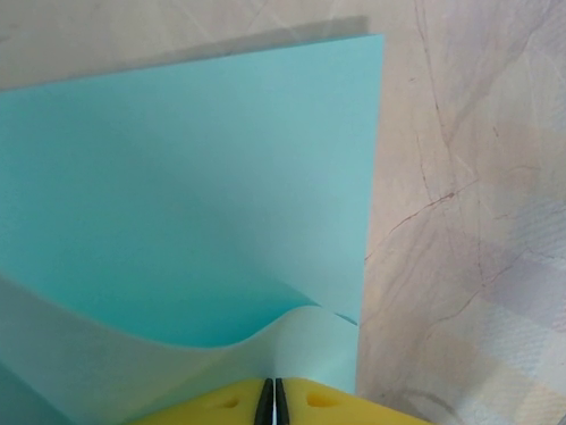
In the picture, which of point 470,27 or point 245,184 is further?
point 470,27

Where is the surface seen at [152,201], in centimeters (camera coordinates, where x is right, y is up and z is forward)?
(-1.8, 0.1, 6.0)

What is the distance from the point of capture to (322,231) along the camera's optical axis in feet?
0.285

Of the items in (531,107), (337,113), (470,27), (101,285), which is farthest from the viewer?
(531,107)

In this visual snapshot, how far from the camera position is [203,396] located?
78mm

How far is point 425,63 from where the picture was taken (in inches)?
3.67

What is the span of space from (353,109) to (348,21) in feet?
0.049

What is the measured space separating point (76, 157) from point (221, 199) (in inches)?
0.89

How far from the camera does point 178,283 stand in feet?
0.221

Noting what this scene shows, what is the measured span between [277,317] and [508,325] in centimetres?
15.6

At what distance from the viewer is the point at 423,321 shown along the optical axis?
135mm

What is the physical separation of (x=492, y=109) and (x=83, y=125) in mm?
106

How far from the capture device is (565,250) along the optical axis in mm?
224

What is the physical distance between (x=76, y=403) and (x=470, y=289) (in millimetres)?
130

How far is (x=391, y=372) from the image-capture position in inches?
5.20

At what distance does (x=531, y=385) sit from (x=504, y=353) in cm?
9.9

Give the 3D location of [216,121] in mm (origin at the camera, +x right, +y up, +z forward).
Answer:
(-9, 13, 63)

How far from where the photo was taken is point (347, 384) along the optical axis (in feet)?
0.370

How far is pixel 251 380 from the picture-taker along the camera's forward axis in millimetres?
84

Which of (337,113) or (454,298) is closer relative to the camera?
(337,113)

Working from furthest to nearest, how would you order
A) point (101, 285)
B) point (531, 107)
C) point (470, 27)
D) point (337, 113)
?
point (531, 107) → point (470, 27) → point (337, 113) → point (101, 285)

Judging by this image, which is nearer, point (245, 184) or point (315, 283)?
point (245, 184)

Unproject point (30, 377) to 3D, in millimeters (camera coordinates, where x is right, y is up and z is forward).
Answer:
(-33, -22, 56)
